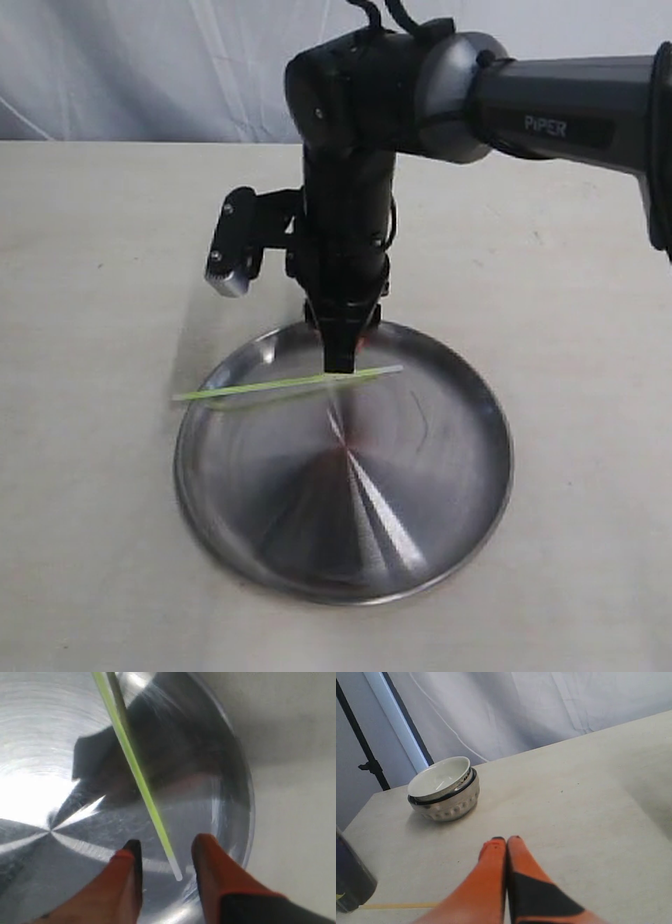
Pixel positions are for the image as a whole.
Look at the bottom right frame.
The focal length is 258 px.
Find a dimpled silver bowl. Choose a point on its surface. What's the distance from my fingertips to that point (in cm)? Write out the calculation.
Where the fingertips would meet: pixel (506, 855), depth ≈ 12.0 cm
Dimpled silver bowl: pixel (448, 809), depth ≈ 46.2 cm
Forward = object depth − fingertip depth = 46.2 − 12.0 = 34.2 cm
Right of the fingertips ≈ -9.8 cm
Down from the fingertips ≈ 1.0 cm
Distance = √(forward² + right² + down²) = √(34.2² + (-9.8)² + 1.0²) = 35.6 cm
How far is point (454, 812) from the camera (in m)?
0.472
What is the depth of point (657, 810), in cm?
38.0
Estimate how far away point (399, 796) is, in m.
0.689
